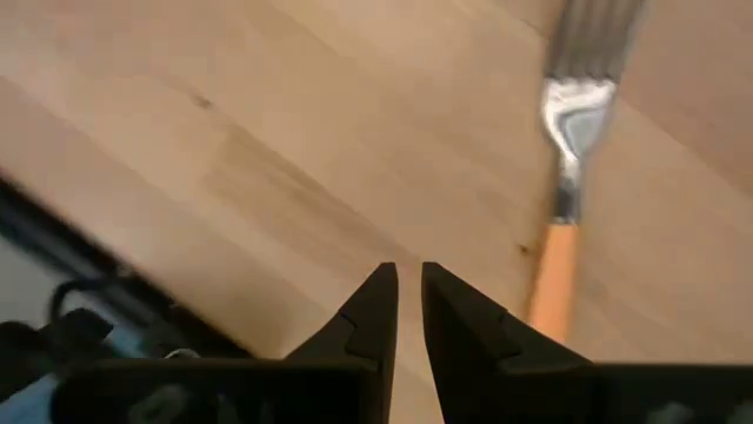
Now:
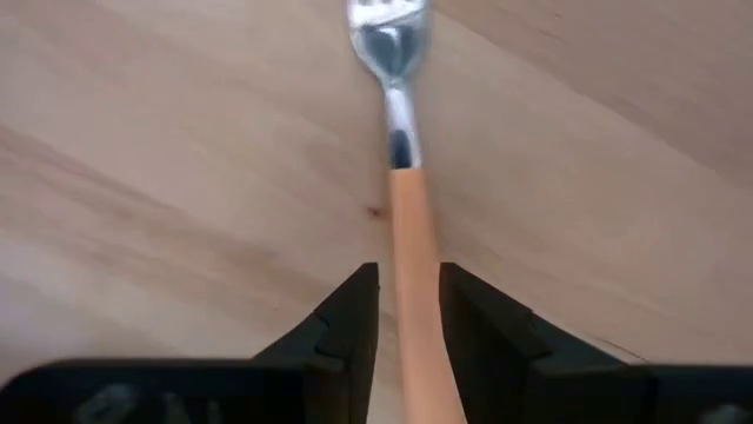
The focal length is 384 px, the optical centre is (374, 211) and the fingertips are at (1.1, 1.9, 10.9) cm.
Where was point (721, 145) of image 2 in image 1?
out of view
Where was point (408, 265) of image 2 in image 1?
[547, 299]
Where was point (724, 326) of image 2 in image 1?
out of view
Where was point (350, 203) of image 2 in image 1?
[506, 240]
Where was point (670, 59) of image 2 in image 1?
out of view
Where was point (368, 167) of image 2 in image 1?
[530, 215]
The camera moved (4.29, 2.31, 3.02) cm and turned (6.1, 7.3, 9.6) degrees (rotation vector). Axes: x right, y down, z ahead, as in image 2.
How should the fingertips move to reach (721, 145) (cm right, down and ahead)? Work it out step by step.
Same point in image 1: out of view, so can't triangulate
Depth ≈ 11.9 cm
Right of the camera ≈ 10.9 cm
Down from the camera ≈ -2.1 cm
Offset = (right, down, depth) − fingertips = (10.9, -2.1, 11.9) − (1.1, 1.9, 10.9) = (9.8, -4.0, 1.0) cm
Between the fingers? no
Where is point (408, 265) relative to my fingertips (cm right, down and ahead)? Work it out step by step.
Same point in image 1: (547, 299)
Lens distortion: small
Corrected for the turn = (547, 299) rotated by (-6.1, -7.3, -9.6) degrees = (510, 312)
Parallax in x = 510 − 408 = 102 px
Pixels from centre = 510 − 374 = 136 px
Depth = (focal length × move right − pixels from centre × move ahead) / parallax = (384 × 4.29 − 136 × 3.02) / 102 = (1647.36 − 410.72) / 102 = 1236.64 / 102 = 12.1 cm
Right of the camera = (x − centre x) × depth / focal length = (408 − 374) × 12.1 / 384 = 1.1 cm
Down from the camera = (y − centre y) × depth / focal length = (265 − 211) × 12.1 / 384 = 1.7 cm
Offset = (right, down, depth) − fingertips = (1.1, 1.7, 12.1) − (1.1, 1.9, 10.9) = (0.0, -0.2, 1.2) cm
Between the fingers? maybe
